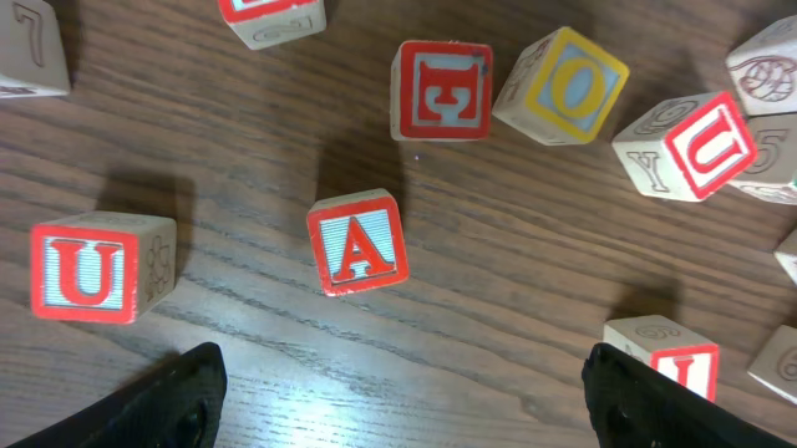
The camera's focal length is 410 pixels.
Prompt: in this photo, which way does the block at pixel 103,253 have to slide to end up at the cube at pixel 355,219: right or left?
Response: right

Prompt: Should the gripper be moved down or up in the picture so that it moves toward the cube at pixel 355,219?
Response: up

